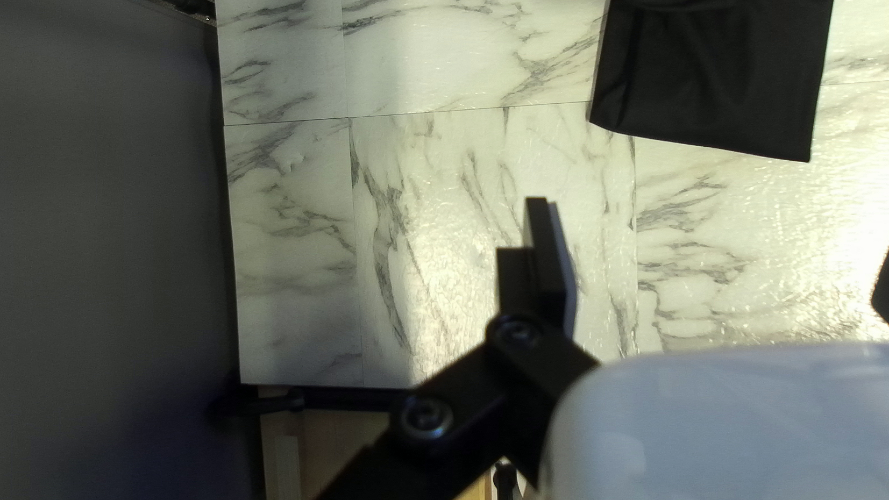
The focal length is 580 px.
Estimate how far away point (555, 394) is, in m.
0.088
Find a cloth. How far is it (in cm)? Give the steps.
Pixel: (715, 37)
Edges: (610, 5), (826, 39)
Size in the image = sqrt((826 - 610)^2 + (39 - 5)^2) = 219 px
Actual size: about 20.1 cm
Depth = focal length * actual size / size in the image = 580 * 20.1 / 219 = 53.2 cm
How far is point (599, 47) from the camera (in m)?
0.586
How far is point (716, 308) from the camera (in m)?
0.583
